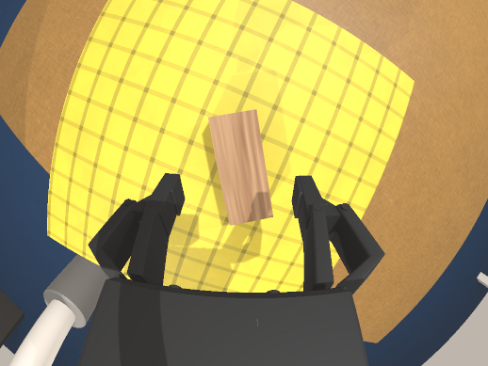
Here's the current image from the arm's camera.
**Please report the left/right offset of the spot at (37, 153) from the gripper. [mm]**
274 mm left.

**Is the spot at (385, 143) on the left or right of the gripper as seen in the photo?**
Right.

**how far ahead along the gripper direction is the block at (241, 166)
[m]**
0.054 m.

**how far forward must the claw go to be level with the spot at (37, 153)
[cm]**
6.4 cm.

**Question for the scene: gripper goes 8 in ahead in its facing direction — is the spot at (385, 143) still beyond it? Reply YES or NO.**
NO.

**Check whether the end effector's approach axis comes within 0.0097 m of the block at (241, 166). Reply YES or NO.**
NO.

